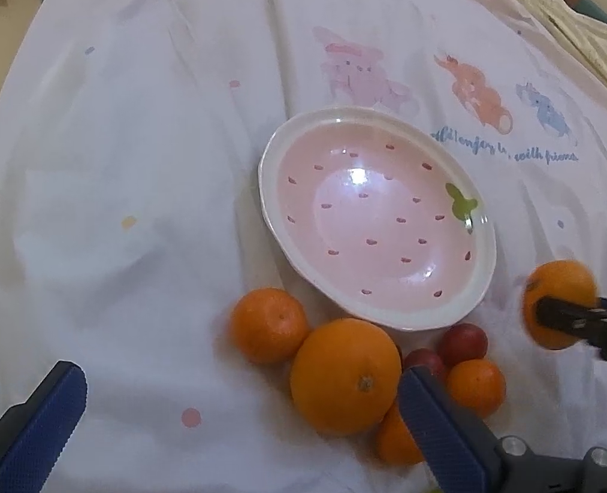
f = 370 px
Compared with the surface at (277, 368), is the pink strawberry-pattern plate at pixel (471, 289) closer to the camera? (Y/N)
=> N
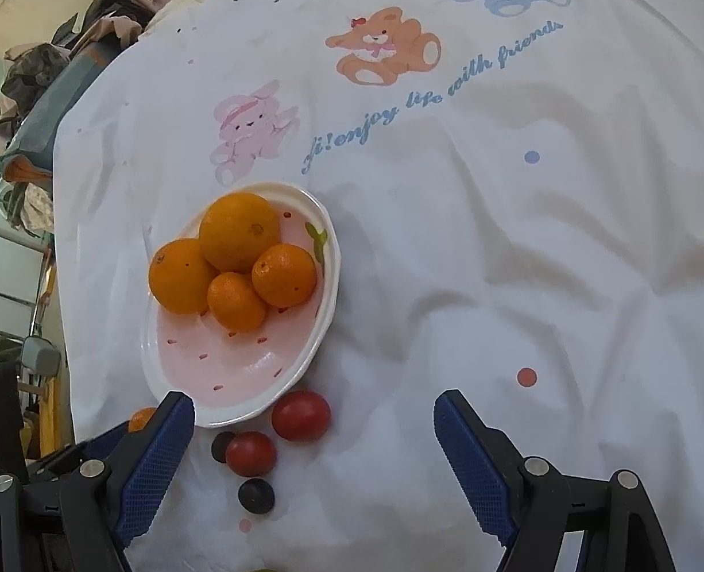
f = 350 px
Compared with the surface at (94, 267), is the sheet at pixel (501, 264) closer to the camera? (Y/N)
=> Y
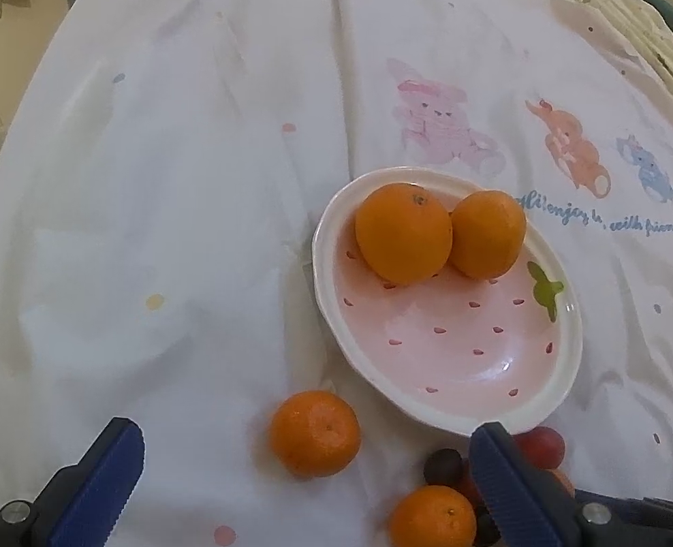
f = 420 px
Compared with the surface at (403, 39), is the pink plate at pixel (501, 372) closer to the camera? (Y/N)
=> Y
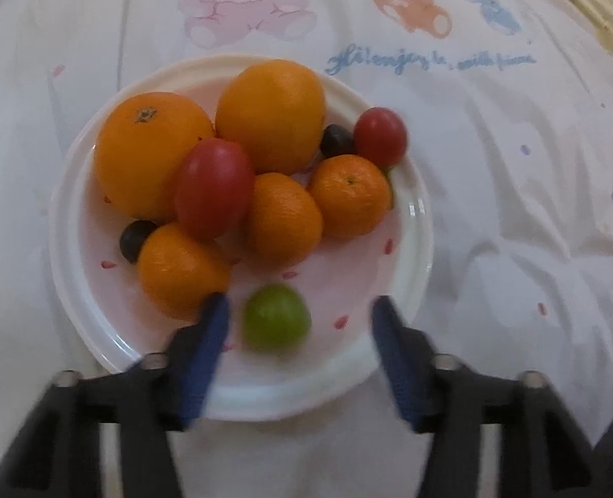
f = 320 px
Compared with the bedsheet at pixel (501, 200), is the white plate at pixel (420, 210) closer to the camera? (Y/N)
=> Y
